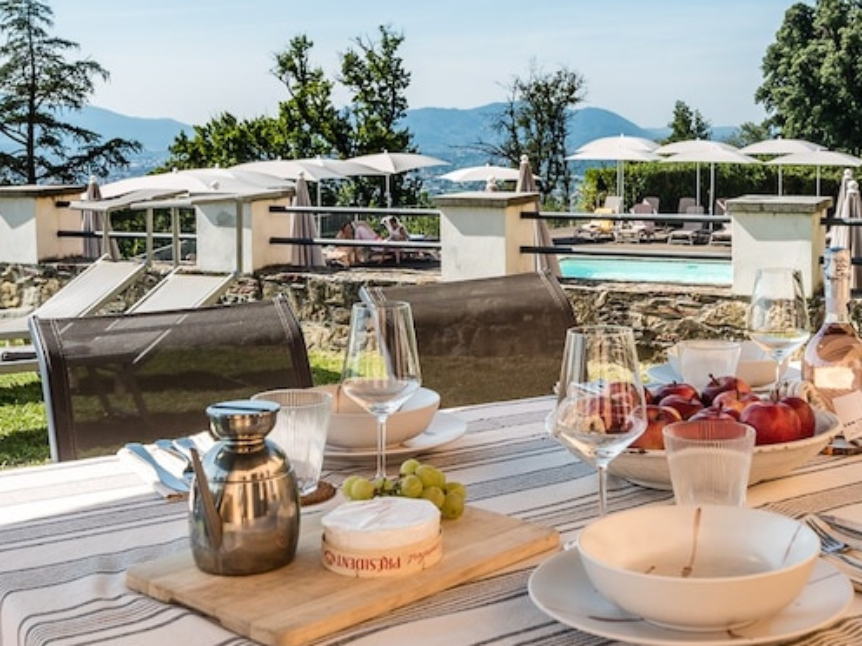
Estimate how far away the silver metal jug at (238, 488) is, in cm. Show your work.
Edge pixels: (245, 400), (245, 576)
Actual size ≈ 16.9 cm
Apparent size = 576 − 400 = 176 px
Focal length ≈ 1140 px
Distance from the camera = focal length × actual size ÷ apparent size = 1140 × 16.9 ÷ 176 = 109.5 cm
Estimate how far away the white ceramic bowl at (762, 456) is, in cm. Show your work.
Edge pixels: (610, 474), (838, 426)
Actual size ≈ 28.8 cm
Apparent size = √((838 − 610)² + (474 − 426)²) = 233 px
Distance from the camera = focal length × actual size ÷ apparent size = 1140 × 28.8 ÷ 233 = 140.9 cm
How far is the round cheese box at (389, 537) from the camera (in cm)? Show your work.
Edge pixels: (322, 543), (442, 535)
Actual size ≈ 11.4 cm
Apparent size = √((442 − 322)² + (543 − 535)²) = 120 px
Distance from the camera = focal length × actual size ÷ apparent size = 1140 × 11.4 ÷ 120 = 108.3 cm
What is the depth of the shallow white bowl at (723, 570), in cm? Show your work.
Edge pixels: (576, 543), (821, 551)
Actual size ≈ 22.0 cm
Apparent size = √((821 − 576)² + (551 − 543)²) = 245 px
Distance from the camera = focal length × actual size ÷ apparent size = 1140 × 22.0 ÷ 245 = 102.4 cm
